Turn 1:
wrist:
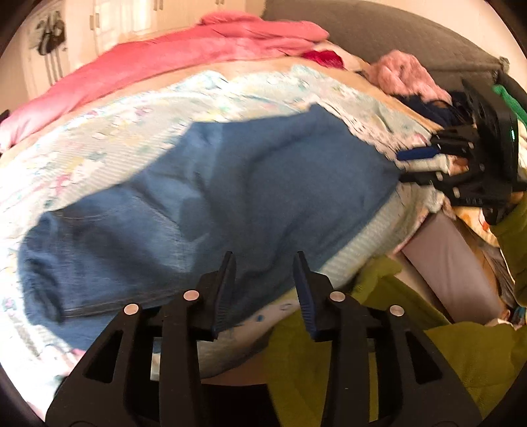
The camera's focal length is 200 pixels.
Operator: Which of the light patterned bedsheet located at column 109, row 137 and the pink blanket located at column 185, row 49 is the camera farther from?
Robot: pink blanket
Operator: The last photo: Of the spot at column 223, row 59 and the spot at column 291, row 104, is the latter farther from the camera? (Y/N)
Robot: N
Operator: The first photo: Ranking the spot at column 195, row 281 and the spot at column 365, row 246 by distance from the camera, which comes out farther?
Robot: spot at column 365, row 246
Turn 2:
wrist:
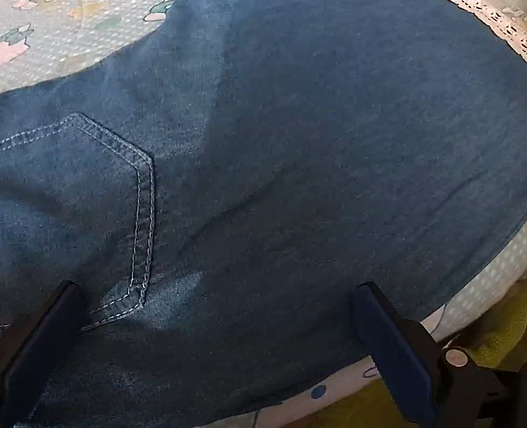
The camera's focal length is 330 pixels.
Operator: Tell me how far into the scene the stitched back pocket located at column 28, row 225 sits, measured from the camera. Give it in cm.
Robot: 9.9
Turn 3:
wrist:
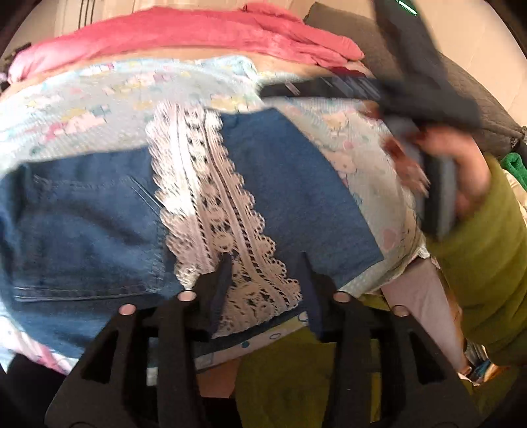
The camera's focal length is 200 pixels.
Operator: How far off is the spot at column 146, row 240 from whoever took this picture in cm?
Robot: 11.7
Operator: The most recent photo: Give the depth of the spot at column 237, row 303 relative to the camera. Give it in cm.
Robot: 11.5
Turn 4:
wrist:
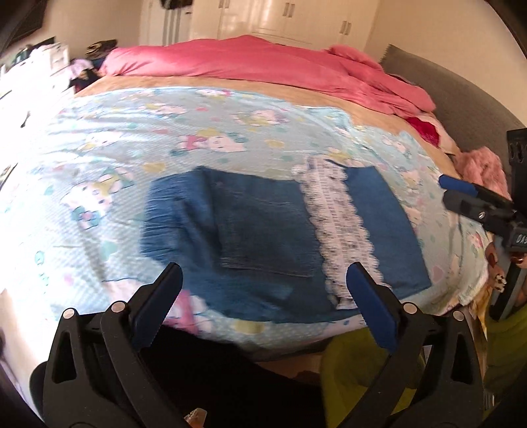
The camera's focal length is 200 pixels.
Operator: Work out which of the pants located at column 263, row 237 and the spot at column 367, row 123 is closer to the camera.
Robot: pants located at column 263, row 237
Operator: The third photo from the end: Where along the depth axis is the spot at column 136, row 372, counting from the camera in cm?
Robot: 8.9
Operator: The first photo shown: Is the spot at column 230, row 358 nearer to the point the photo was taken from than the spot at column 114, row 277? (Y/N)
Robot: N
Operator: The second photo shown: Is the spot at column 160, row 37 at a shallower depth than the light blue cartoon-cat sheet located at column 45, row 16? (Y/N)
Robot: Y
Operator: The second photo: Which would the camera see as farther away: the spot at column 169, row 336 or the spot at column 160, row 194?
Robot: spot at column 160, row 194
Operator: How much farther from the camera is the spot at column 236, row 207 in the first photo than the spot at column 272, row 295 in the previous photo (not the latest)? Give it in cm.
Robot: 5.9
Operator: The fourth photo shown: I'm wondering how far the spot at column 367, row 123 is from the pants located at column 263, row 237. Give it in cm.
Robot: 65.7
